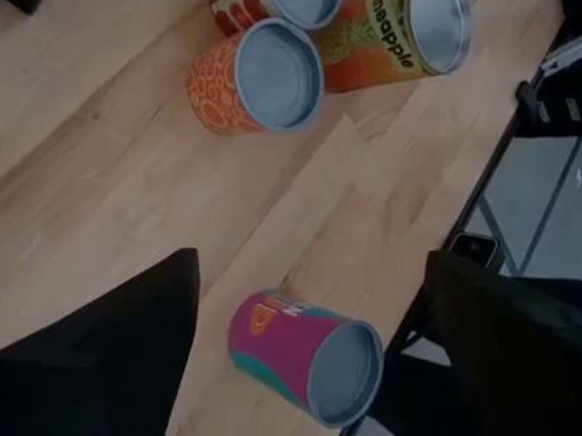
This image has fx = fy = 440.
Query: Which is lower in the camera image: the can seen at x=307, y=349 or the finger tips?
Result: the can seen at x=307, y=349
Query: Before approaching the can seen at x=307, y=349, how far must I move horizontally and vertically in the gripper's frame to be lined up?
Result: 0.6 cm to the right; 11.4 cm down
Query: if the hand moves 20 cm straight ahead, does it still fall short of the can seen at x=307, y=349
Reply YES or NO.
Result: NO
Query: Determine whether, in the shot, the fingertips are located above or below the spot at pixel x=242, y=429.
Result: above
